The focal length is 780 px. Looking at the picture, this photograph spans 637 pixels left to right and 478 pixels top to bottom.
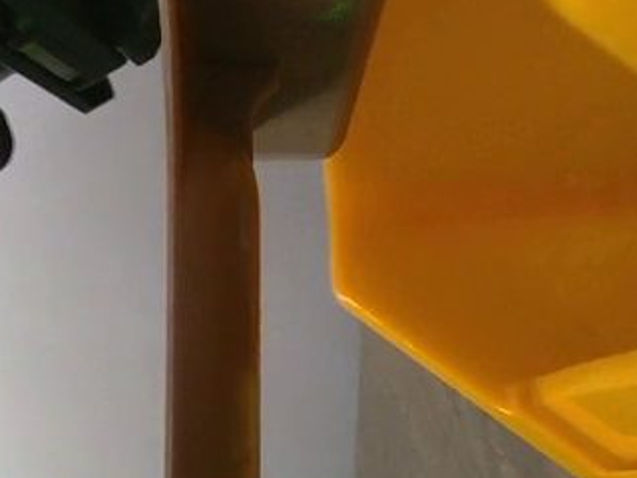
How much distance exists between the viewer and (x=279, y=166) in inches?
23.63

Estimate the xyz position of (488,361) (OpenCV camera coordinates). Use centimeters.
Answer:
(3.2, 2.4, 15.3)

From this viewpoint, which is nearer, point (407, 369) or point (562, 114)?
point (562, 114)

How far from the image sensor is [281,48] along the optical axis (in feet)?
0.312

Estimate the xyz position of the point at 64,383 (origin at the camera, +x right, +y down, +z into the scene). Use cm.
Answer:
(-21.5, 12.2, 63.1)

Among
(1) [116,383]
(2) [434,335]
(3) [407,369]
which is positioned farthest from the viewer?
(1) [116,383]

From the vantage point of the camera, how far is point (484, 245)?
163 mm

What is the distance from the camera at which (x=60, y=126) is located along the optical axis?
1.867ft

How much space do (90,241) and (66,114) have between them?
10.0 cm

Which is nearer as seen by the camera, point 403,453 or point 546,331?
point 546,331

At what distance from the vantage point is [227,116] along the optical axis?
88mm

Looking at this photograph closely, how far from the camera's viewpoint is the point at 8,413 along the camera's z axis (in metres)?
0.632

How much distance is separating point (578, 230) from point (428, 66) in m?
0.044

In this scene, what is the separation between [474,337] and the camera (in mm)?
155

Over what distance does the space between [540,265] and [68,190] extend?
48.5cm

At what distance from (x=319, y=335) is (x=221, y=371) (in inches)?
22.70

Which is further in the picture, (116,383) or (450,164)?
(116,383)

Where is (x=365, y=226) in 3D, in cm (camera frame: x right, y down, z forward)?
(0.9, -0.2, 16.2)

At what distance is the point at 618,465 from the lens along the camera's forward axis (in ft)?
0.468

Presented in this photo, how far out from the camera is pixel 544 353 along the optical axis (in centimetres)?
15.4

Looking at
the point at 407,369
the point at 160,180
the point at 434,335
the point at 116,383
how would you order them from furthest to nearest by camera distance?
the point at 116,383
the point at 160,180
the point at 407,369
the point at 434,335

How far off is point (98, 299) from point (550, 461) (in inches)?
17.24

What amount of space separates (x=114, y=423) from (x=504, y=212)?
1.815 feet
